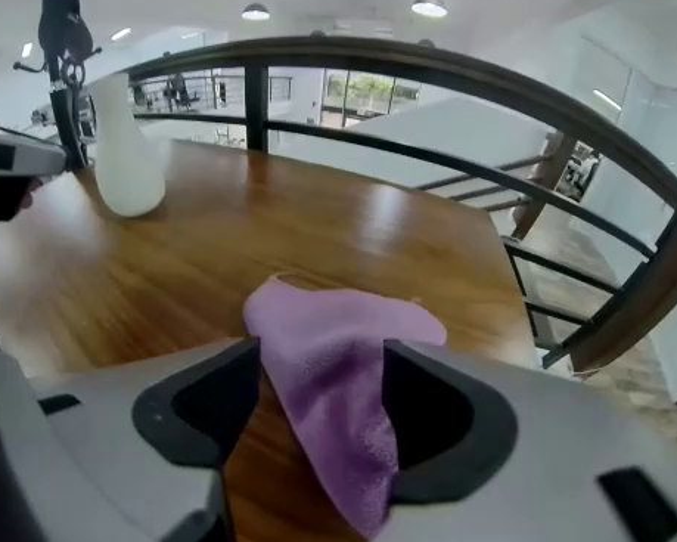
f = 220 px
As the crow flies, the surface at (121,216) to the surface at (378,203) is 41.9 cm.
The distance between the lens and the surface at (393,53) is 32.5 cm.
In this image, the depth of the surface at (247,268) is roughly 22.3 cm.
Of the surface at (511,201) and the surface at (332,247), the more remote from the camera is the surface at (511,201).
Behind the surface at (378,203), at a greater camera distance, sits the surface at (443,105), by 110.5 cm.
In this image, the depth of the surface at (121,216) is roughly 24.1 cm.
